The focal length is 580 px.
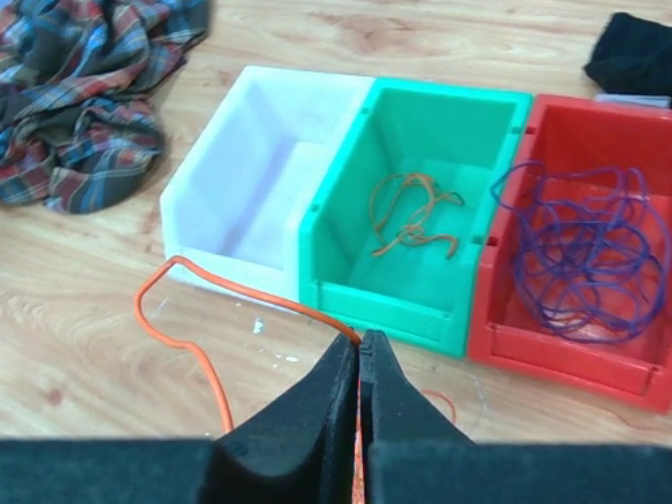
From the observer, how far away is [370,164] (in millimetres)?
437

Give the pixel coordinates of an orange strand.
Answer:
(414, 218)

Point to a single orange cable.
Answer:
(184, 344)

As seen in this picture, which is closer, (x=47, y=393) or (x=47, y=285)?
(x=47, y=393)

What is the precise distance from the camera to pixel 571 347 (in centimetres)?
32.2

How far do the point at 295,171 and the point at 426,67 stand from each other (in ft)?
0.530

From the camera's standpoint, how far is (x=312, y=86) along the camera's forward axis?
466mm

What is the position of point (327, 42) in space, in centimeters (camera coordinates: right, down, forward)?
(-0.8, -21.9, 61.1)

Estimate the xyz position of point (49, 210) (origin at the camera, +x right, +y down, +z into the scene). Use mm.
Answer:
(-281, -41, 596)

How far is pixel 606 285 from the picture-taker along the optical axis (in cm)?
37.6

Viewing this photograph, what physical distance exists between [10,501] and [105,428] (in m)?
0.454

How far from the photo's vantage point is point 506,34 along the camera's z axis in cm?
54.1

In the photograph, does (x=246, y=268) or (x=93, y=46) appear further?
(x=93, y=46)

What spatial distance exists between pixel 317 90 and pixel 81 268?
0.880 feet

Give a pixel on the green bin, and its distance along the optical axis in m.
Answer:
(340, 231), 0.417 m

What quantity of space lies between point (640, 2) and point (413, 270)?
340mm

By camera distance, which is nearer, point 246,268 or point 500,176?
point 500,176

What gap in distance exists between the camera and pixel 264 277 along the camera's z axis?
1.377 feet

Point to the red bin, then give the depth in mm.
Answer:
(575, 352), 321 mm

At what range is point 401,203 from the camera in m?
0.468

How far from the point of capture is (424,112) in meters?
0.434
